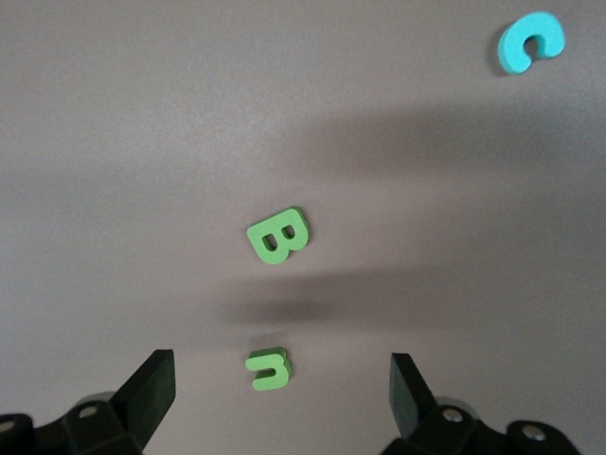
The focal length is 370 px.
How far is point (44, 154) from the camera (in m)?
0.207
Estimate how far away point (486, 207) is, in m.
0.190
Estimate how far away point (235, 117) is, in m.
0.192
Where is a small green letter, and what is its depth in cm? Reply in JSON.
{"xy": [276, 225], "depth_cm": 19.7}
